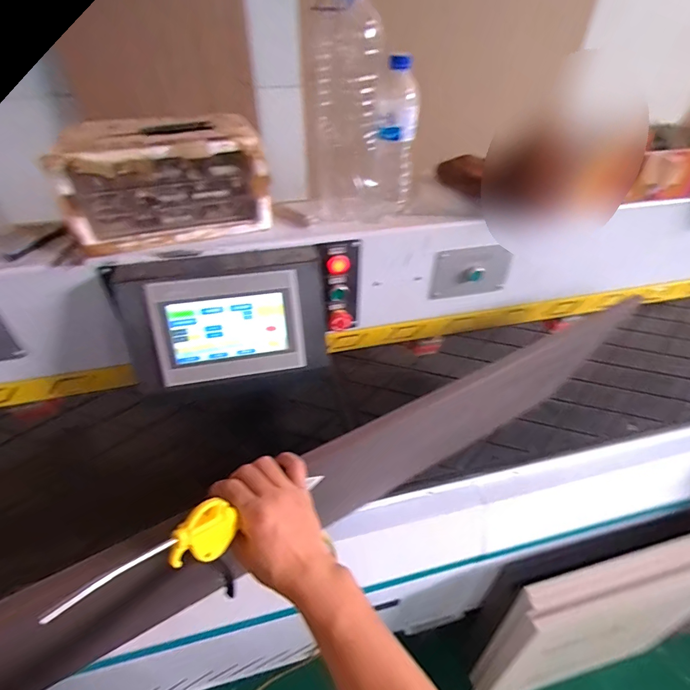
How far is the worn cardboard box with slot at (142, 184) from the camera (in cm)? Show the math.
Edge pixels: (55, 195), (266, 161)
Real size ≈ 30.6 cm
Size in the image = √((266 − 55)² + (195 − 161)²) = 214 px
Focal length ≈ 400 px
Distance from the camera = focal length × real size / size in the image = 400 × 30.6 / 214 = 57.2 cm
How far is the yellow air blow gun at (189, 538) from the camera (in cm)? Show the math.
Edge pixels: (38, 621), (233, 592)
Real size ≈ 16.0 cm
Size in the image = √((233 − 38)² + (621 − 592)²) = 197 px
Distance from the camera = focal length × real size / size in the image = 400 × 16.0 / 197 = 32.5 cm
